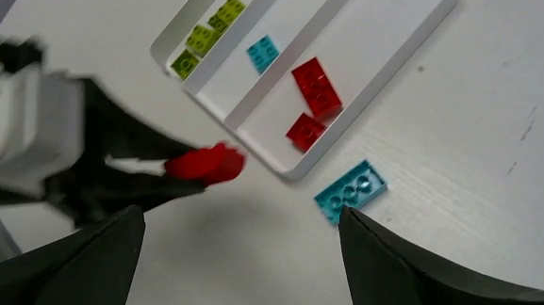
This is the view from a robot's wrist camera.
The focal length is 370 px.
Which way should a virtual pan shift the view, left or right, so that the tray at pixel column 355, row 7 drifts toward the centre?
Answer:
right
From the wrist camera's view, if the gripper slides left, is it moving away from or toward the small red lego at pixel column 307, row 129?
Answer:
away from
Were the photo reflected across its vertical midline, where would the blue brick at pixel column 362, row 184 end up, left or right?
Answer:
left
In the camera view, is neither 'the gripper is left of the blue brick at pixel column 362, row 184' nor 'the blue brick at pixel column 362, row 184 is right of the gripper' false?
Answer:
yes
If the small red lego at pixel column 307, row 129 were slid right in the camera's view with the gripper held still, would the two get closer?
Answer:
no
